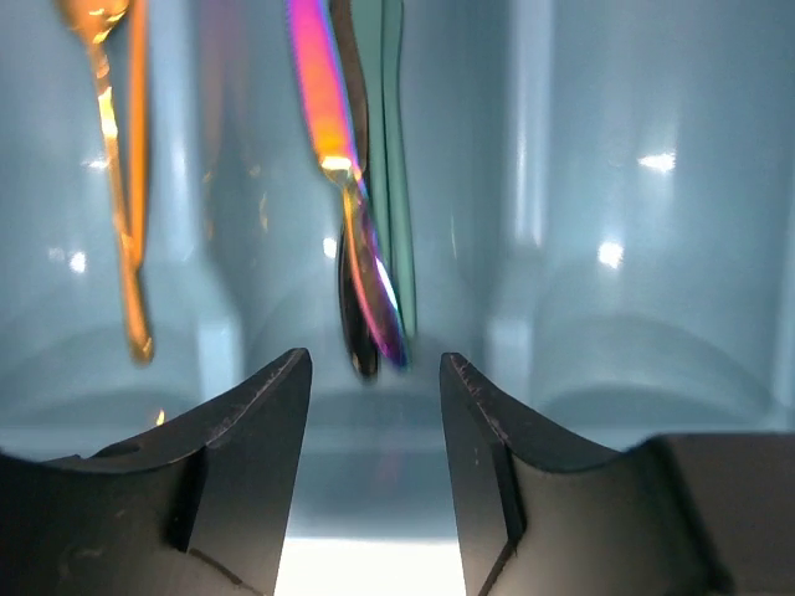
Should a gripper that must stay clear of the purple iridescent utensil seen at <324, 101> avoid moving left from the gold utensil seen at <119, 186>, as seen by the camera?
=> no
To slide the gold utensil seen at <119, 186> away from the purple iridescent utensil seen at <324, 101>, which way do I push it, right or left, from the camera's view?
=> left
